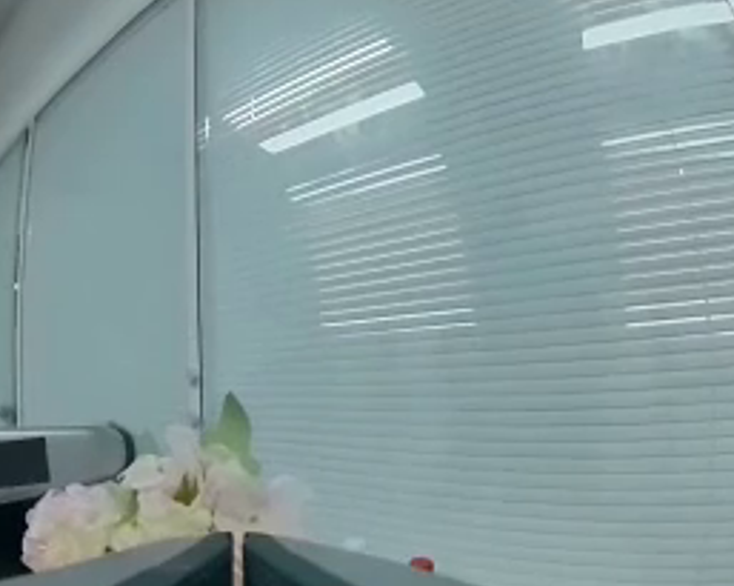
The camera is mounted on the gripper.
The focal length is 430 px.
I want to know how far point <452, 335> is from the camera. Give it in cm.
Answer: about 71.5 cm
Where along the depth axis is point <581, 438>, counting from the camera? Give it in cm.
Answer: about 61.6 cm
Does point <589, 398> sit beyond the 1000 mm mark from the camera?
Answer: no
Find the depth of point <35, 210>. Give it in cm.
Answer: about 141.7 cm
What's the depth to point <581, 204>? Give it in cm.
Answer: about 65.3 cm
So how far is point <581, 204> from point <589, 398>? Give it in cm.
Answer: about 27.9 cm
